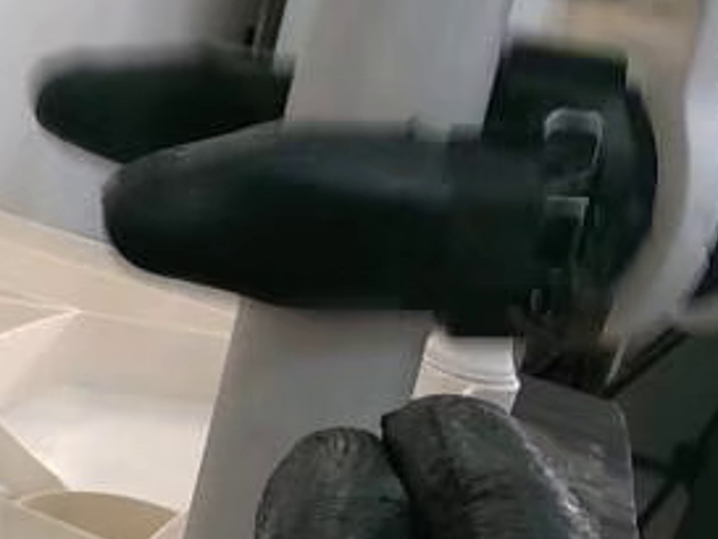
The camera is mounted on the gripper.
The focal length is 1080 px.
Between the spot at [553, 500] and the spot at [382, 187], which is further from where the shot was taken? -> the spot at [382, 187]
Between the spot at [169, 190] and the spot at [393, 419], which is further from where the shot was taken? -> the spot at [169, 190]
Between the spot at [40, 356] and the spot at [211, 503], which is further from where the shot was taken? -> the spot at [40, 356]
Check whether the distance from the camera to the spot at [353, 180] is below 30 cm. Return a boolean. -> true
